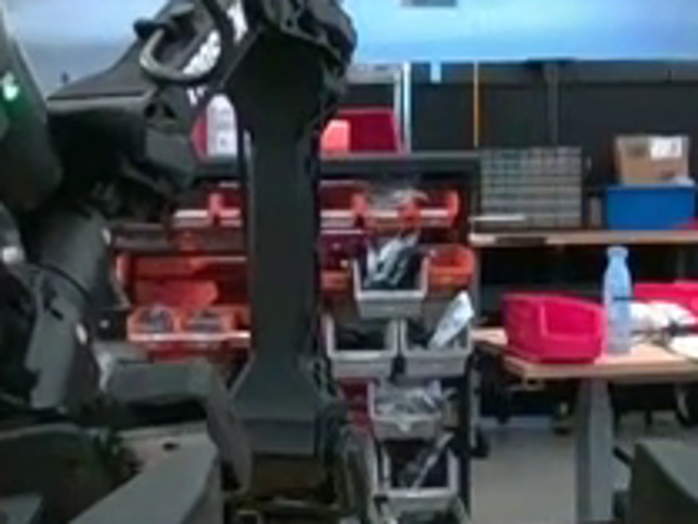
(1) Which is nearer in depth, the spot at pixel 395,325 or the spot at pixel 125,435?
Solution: spot at pixel 125,435
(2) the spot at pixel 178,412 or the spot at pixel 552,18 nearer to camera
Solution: spot at pixel 178,412
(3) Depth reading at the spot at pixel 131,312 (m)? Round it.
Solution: 2.5
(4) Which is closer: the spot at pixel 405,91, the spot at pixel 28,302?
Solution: spot at pixel 28,302
